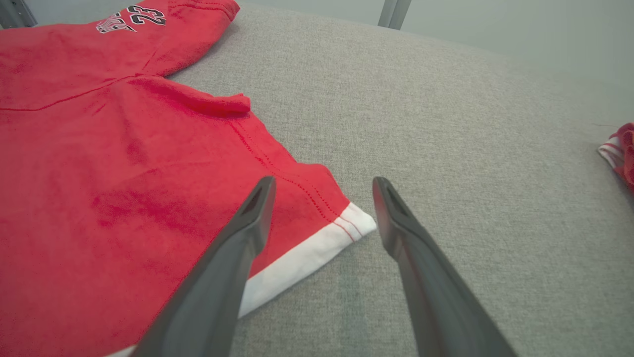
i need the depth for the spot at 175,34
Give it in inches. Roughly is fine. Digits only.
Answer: 8
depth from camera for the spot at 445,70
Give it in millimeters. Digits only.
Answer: 280
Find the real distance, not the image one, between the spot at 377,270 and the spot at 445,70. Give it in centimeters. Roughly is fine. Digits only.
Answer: 25
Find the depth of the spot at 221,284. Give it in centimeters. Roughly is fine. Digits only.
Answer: 6
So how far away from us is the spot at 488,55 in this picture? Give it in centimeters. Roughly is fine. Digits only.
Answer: 35
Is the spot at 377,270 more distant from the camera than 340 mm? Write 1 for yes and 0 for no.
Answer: 0
